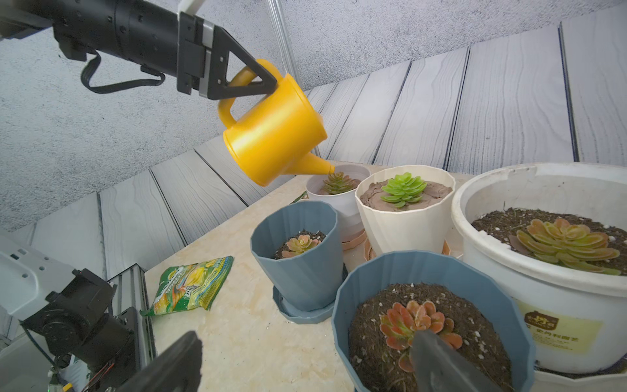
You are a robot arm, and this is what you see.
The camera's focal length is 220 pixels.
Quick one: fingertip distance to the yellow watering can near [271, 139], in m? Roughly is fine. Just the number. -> 0.24
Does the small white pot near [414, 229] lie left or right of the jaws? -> right
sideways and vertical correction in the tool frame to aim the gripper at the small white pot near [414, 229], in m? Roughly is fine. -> 0.13 right; 0.06 down
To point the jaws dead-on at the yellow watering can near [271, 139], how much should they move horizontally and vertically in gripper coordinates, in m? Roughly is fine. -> 0.05 left; 0.04 up
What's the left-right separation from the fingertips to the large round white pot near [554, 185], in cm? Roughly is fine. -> 26 right
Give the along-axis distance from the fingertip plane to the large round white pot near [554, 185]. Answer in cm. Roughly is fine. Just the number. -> 16
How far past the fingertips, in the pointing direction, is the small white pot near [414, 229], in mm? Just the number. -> 177
